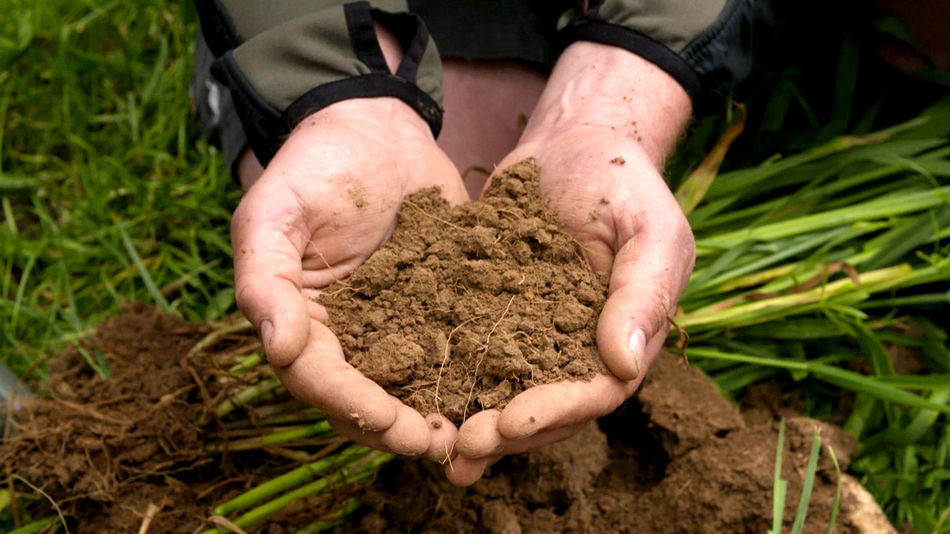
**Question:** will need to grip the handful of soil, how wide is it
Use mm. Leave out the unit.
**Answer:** 105

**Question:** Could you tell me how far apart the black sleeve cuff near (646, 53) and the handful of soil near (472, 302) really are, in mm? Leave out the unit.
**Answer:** 163

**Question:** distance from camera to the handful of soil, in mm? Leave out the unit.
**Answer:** 426

